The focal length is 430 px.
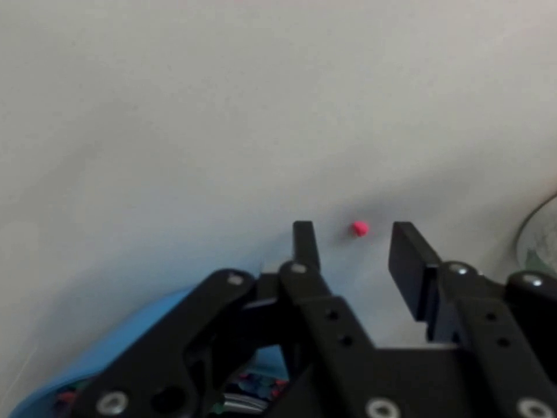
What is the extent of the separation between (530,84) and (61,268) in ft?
0.706

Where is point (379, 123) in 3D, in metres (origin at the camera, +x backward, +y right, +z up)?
(-0.163, 0.039, 0.032)

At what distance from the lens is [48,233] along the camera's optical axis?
0.194 metres

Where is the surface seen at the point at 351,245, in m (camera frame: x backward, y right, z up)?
(-0.195, 0.034, -0.017)

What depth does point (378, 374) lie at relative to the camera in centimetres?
7.6

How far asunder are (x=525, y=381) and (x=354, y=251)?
0.402 feet

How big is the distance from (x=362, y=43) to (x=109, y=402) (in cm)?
13.0

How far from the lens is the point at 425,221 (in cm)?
18.7

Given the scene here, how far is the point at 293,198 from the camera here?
0.596 ft

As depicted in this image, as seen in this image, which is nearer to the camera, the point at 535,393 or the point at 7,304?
the point at 535,393

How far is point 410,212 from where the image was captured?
0.606ft

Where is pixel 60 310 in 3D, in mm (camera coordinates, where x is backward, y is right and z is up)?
(-221, -114, -53)

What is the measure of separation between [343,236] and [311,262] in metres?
0.063

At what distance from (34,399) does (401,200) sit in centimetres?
15.7

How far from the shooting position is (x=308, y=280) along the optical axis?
0.121 metres

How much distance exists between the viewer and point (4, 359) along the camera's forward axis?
24.4cm

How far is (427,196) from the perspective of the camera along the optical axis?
18.0 centimetres

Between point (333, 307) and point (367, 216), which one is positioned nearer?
point (333, 307)

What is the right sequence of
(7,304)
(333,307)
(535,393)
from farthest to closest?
(7,304) > (333,307) > (535,393)

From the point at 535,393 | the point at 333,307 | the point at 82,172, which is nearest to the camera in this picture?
the point at 535,393

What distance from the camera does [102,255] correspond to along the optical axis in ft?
0.658

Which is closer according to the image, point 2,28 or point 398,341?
point 2,28

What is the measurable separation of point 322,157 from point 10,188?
134 millimetres
